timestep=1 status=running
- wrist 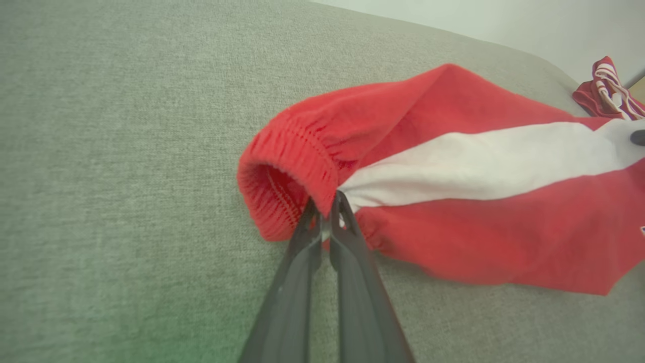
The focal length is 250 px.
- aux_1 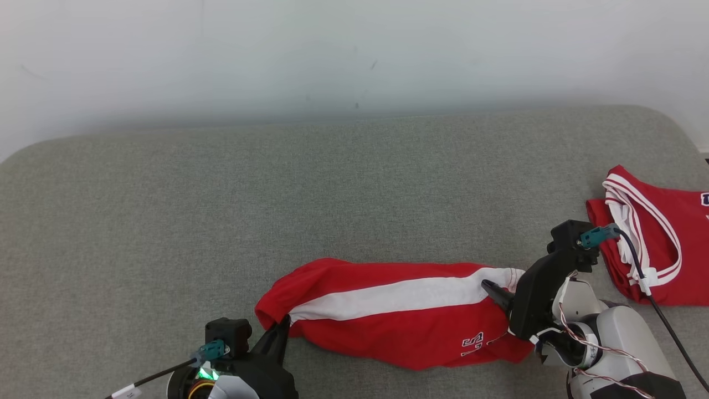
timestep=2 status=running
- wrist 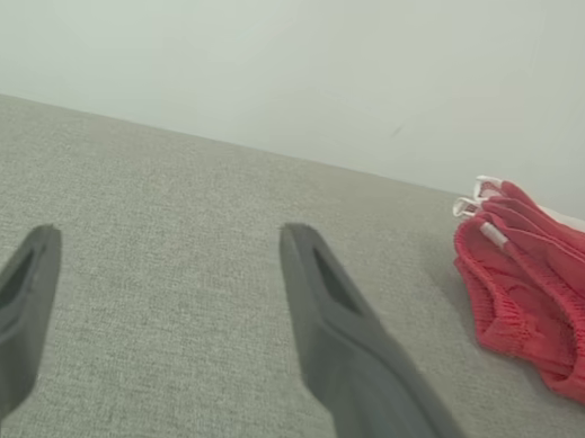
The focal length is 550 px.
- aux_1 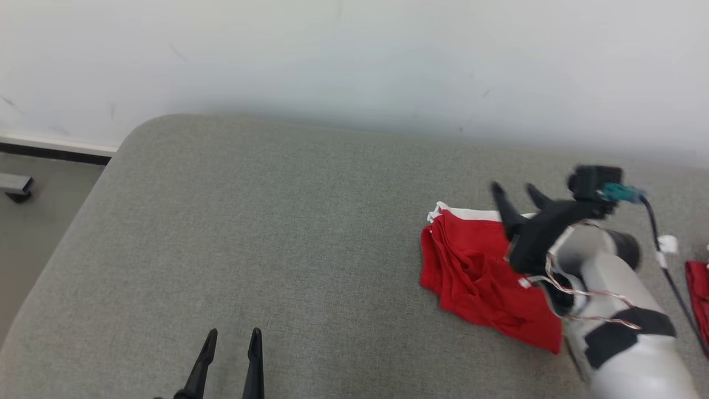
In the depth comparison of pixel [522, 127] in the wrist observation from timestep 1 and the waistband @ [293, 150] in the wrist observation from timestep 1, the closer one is the waistband @ [293, 150] in the wrist observation from timestep 1.
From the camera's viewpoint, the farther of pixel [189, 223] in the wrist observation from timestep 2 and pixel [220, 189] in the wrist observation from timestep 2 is pixel [220, 189] in the wrist observation from timestep 2.
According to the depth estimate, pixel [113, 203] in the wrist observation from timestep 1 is 99 millimeters from the camera.
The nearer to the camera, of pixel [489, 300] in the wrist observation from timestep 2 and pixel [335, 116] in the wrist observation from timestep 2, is pixel [489, 300] in the wrist observation from timestep 2.
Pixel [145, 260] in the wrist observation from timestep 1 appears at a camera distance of 93 millimeters.
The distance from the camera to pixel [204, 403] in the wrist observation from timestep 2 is 234 millimeters.
